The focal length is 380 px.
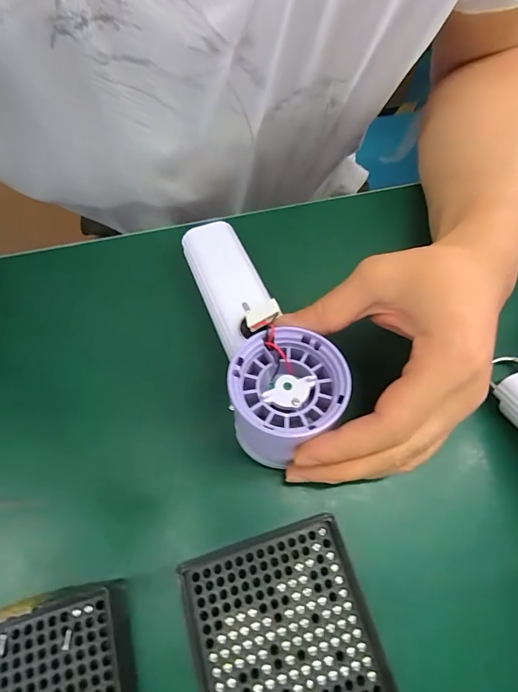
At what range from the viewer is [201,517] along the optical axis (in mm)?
355

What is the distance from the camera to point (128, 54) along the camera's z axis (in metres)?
0.21

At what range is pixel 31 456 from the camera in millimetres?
317

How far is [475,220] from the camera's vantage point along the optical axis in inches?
8.98

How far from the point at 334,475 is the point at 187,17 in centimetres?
24.6

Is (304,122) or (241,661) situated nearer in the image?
(241,661)

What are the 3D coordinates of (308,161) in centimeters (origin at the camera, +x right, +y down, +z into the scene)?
(4.5, -17.0, 35.3)

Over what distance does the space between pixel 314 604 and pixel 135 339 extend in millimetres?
270

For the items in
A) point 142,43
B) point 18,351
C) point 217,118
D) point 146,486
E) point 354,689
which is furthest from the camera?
point 146,486

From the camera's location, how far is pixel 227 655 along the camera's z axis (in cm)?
18.9

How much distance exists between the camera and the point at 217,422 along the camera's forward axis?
38.8 cm

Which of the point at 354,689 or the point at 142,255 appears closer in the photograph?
the point at 354,689

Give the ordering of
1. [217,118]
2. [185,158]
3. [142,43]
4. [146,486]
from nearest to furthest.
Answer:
[142,43] < [217,118] < [185,158] < [146,486]

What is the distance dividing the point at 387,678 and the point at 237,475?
0.21 meters

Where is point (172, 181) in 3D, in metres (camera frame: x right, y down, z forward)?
(-0.070, -0.133, 0.310)

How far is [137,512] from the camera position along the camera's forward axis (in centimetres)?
34.5

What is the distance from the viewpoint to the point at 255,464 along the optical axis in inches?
14.83

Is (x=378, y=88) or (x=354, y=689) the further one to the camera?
(x=378, y=88)

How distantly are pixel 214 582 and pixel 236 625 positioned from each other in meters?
0.02

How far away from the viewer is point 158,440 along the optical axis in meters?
0.37

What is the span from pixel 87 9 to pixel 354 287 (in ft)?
0.65

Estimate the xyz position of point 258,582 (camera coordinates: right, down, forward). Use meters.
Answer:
(0.000, 0.124, 0.202)

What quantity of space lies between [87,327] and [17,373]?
68 millimetres
